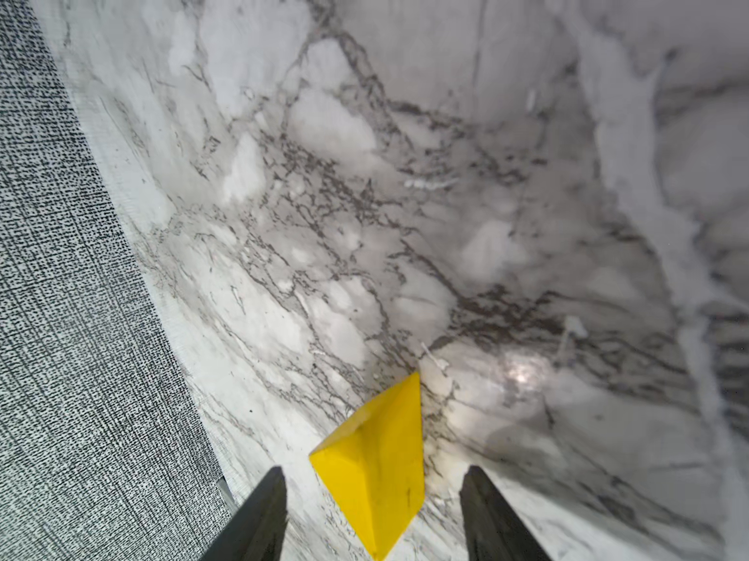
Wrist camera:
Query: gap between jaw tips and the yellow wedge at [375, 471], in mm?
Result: approx 5 mm
